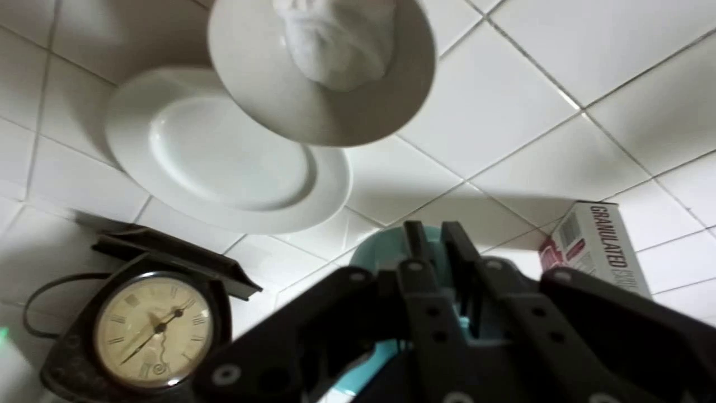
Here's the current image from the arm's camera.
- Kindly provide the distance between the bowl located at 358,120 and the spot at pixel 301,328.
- 197 mm.
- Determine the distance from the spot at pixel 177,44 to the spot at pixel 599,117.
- 313 mm.
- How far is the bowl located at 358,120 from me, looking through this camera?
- 275 mm.
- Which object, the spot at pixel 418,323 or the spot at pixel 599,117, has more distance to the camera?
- The spot at pixel 599,117.
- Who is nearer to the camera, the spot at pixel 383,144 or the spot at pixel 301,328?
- The spot at pixel 301,328.
